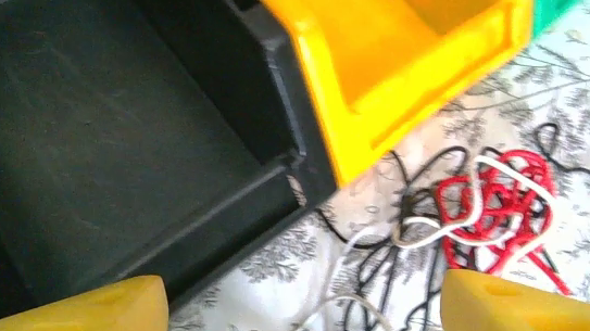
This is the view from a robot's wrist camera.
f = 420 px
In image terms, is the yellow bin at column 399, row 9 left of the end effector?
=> no
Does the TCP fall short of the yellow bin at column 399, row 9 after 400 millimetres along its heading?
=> no
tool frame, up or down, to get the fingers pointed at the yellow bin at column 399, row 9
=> up
